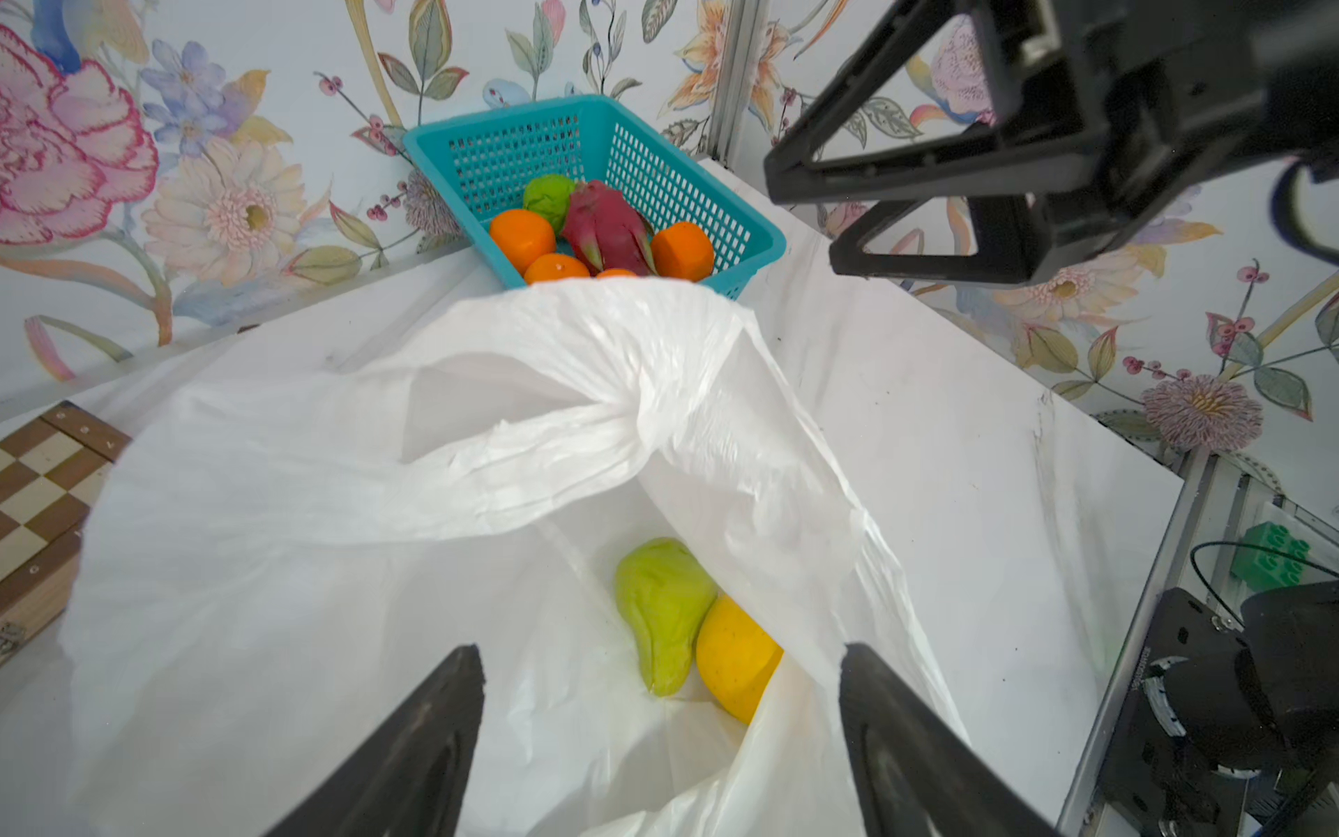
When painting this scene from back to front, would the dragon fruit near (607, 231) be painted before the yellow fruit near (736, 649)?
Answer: yes
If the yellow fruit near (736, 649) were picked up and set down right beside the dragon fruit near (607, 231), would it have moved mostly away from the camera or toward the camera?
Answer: away from the camera
